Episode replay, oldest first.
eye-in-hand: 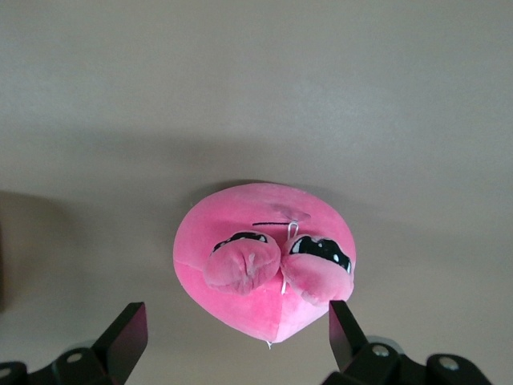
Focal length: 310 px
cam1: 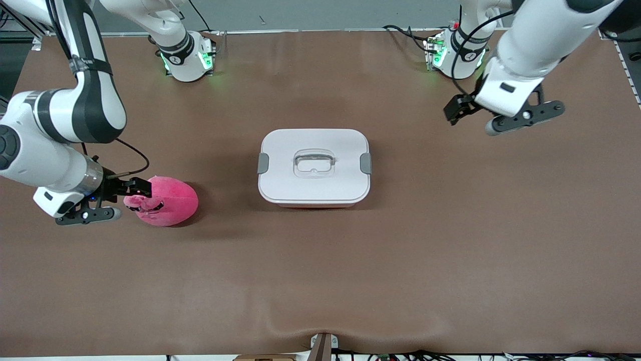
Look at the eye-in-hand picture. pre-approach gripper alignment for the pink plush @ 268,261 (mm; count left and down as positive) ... [-18, -10]
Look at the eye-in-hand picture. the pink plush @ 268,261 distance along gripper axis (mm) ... 42
